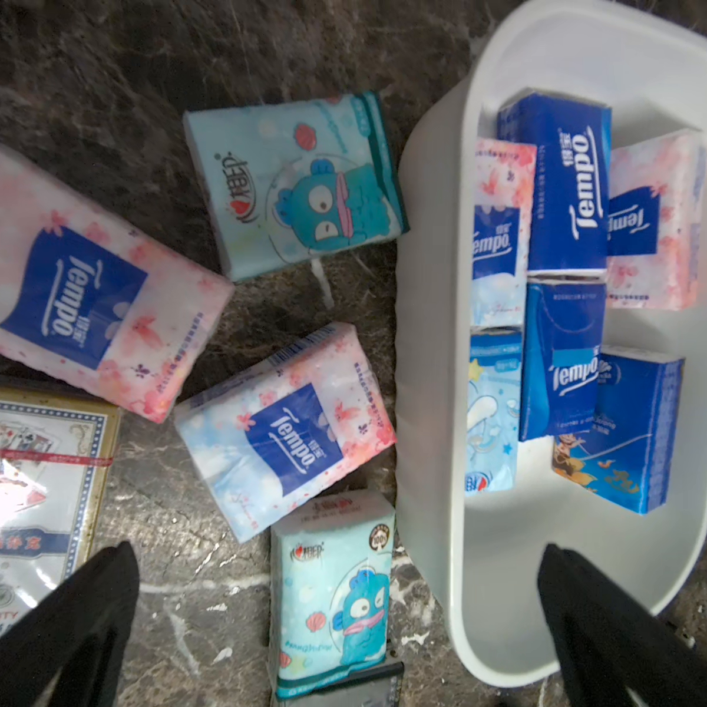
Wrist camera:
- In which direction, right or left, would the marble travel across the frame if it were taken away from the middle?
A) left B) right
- A)
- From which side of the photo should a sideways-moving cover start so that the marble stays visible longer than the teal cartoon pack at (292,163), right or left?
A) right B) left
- A)
